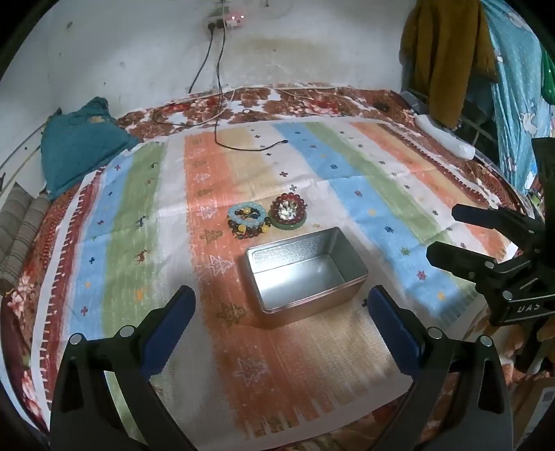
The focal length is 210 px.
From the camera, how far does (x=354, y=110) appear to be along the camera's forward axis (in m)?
0.90

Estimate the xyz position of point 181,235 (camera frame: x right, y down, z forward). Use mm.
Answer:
(-178, 11, 355)

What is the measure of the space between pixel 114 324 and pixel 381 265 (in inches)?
17.48

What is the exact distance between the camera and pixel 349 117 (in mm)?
860

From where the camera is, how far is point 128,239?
340 millimetres

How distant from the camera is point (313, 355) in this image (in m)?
0.23

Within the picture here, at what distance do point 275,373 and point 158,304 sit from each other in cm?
19.1

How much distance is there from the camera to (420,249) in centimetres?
36.0

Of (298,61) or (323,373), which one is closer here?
(323,373)

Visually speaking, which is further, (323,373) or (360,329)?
(360,329)

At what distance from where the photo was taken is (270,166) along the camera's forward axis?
1.709ft

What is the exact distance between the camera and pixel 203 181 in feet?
1.53

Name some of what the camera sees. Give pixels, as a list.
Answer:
- dark red bead bracelet (289, 210)

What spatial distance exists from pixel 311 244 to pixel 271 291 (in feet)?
0.29

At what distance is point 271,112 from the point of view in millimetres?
793

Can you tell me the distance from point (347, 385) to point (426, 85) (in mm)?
1459

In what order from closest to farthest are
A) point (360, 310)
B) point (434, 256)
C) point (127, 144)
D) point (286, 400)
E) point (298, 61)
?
point (434, 256), point (286, 400), point (360, 310), point (127, 144), point (298, 61)

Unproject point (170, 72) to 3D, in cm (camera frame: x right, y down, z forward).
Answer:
(-52.1, -73.2, 69.8)
